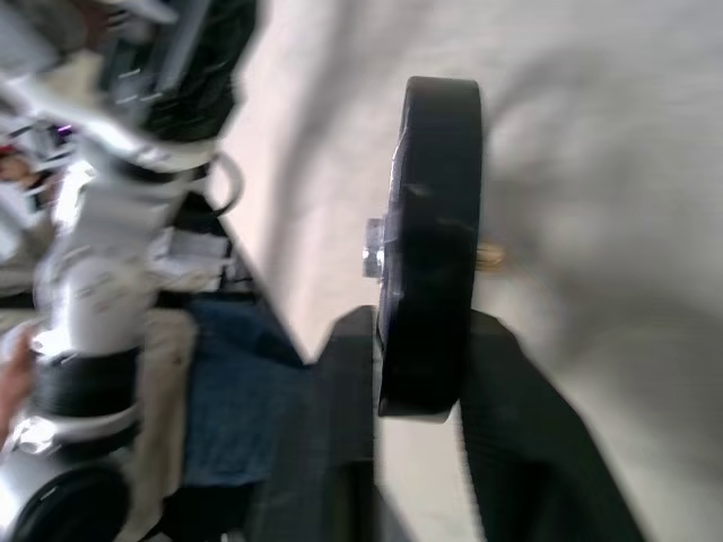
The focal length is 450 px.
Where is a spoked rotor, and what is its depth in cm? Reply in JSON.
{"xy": [435, 225], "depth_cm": 7.2}
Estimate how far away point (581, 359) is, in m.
0.121
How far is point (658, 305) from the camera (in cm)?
10.6
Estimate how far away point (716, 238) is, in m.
0.097
